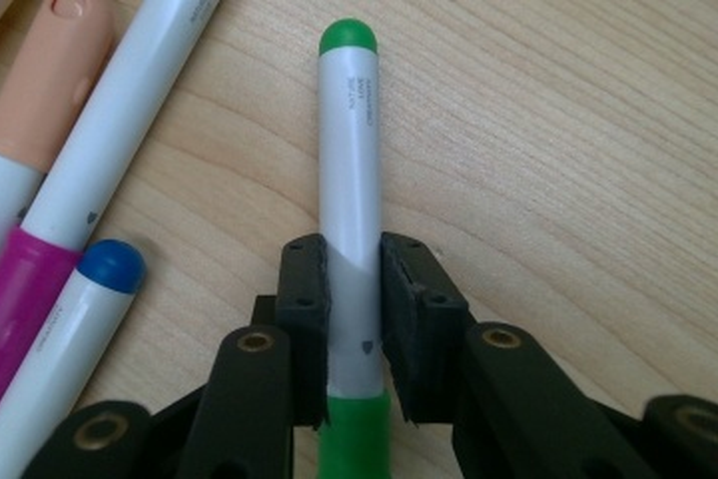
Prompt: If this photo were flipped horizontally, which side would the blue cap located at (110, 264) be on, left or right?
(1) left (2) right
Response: 2

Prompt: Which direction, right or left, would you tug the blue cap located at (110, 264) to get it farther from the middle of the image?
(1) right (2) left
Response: 2

